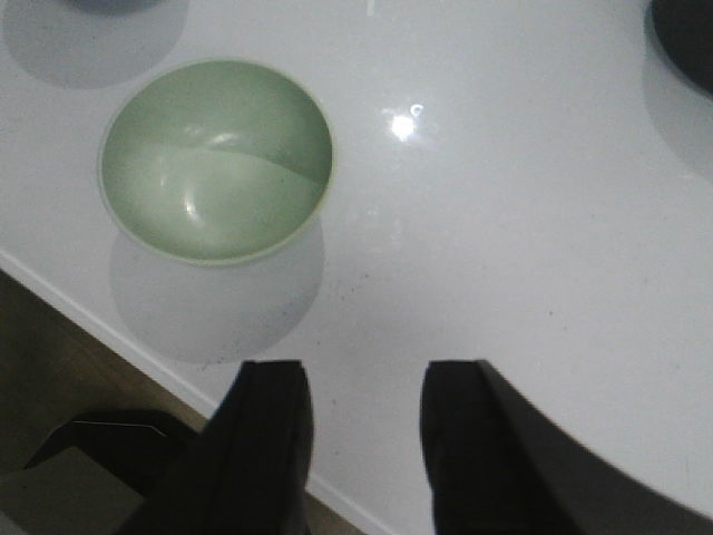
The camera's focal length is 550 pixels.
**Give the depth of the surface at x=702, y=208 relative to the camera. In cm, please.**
It's about 37.3 cm away.

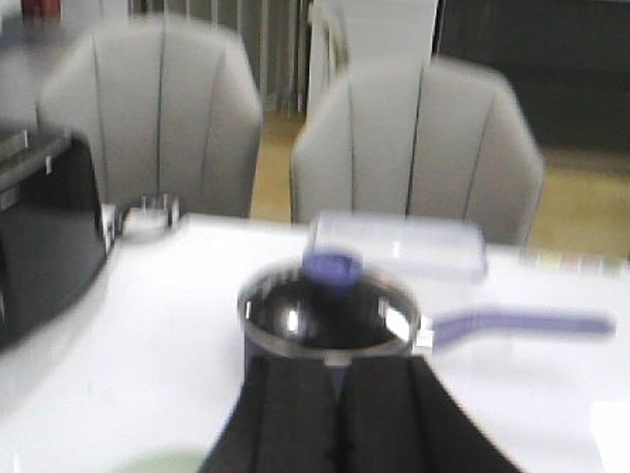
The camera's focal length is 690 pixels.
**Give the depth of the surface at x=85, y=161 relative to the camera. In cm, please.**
It's about 80.8 cm away.

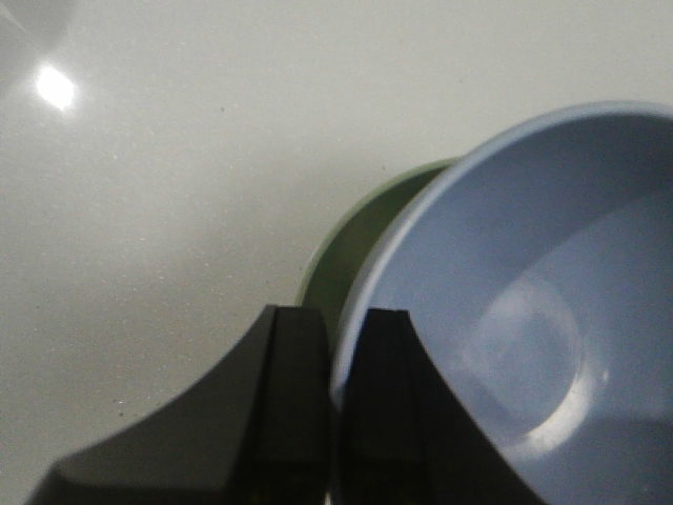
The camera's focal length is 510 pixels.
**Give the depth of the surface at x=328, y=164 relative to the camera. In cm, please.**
It's about 23.2 cm away.

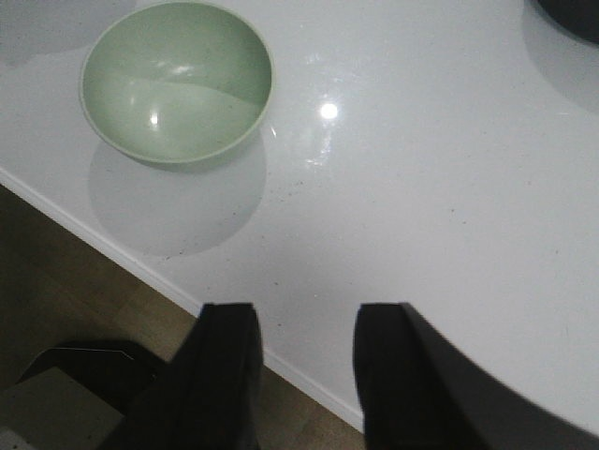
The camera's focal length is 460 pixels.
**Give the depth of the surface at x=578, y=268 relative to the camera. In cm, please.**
It's about 34.4 cm away.

